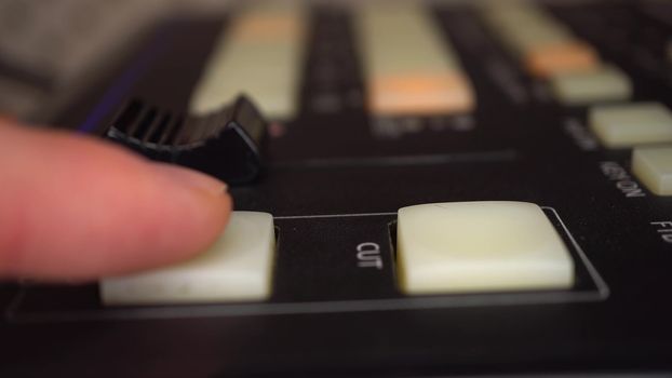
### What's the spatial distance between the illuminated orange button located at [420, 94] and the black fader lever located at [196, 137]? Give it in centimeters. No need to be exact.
4

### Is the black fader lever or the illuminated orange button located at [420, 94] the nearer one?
black fader lever

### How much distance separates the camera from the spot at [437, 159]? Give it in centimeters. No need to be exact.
16

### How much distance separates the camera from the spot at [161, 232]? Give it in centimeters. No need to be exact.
11

